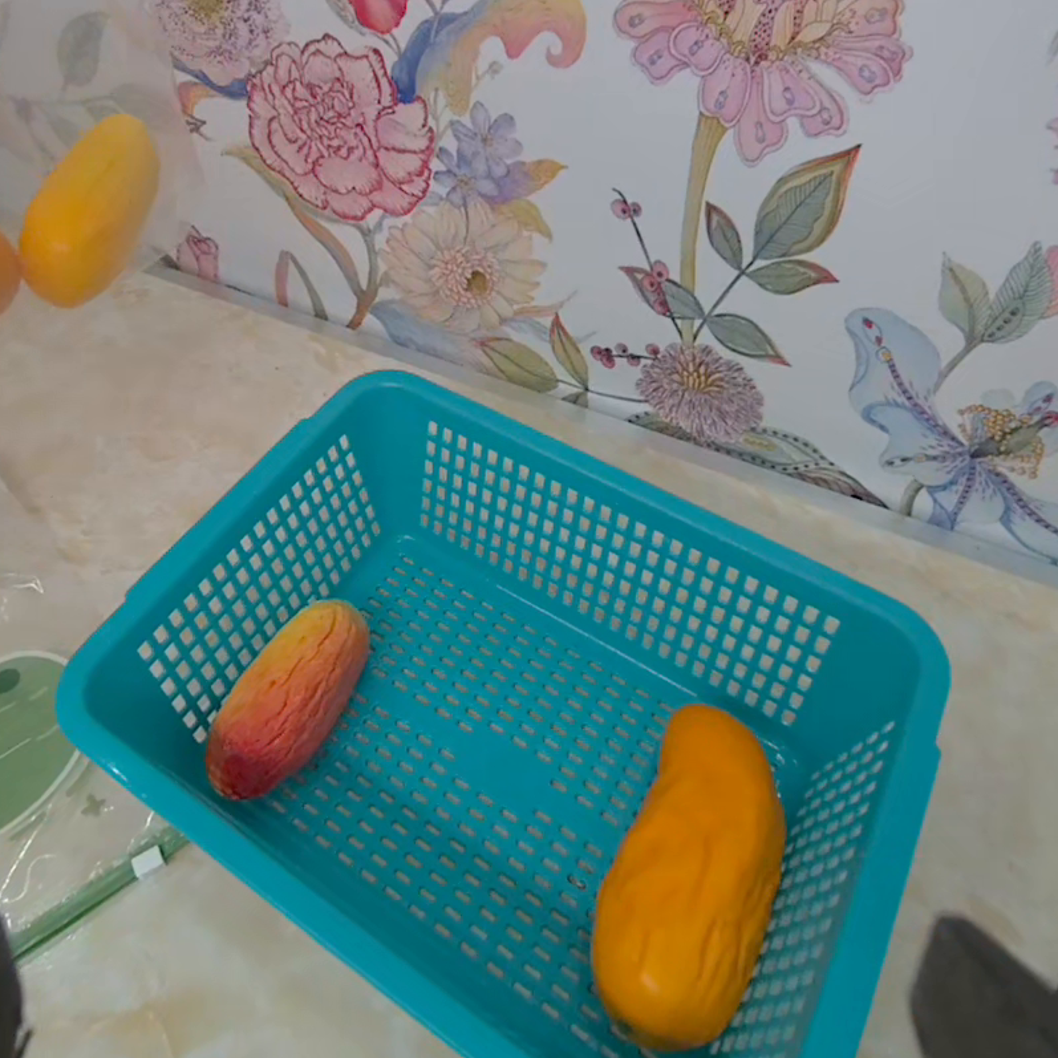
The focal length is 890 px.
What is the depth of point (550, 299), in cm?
63.7
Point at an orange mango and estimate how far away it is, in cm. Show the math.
Pixel: (283, 709)
Edges: (246, 669), (330, 733)
Apparent size = sqrt((330 - 246)**2 + (733 - 669)**2) = 106 px
Actual size ~ 5.4 cm
Distance from the camera = focal length * actual size / apparent size = 890 * 5.4 / 106 = 45.3 cm
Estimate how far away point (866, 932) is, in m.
0.34
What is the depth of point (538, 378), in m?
0.69
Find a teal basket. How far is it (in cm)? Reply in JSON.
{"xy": [566, 603], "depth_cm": 54.2}
